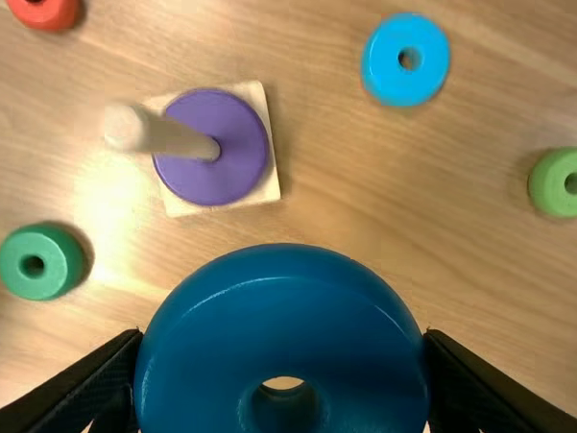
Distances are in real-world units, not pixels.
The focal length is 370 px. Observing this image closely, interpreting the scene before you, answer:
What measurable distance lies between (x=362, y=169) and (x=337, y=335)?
0.739 ft

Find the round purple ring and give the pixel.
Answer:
(243, 131)

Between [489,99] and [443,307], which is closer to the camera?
[489,99]

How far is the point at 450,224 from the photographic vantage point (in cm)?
30.0

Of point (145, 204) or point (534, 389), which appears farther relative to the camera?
point (534, 389)

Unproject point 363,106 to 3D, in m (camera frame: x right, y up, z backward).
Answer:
(0.056, 0.083, -0.281)

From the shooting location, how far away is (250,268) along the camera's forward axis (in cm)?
7.7

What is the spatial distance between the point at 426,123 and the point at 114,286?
0.274 meters

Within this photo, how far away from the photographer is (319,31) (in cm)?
27.1

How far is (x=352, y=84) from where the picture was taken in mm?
278

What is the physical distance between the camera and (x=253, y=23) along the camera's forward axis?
0.267m

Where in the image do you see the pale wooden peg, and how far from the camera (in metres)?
[169, 137], 0.150 metres

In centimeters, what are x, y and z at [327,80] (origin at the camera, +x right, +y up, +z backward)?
(2.9, 10.2, -27.7)

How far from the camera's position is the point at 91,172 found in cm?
27.7

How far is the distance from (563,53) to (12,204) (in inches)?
17.11

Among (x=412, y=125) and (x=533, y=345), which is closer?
(x=412, y=125)

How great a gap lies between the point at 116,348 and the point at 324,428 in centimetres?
4.8

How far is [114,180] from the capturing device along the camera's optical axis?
27.8 cm

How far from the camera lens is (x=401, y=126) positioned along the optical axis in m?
0.285
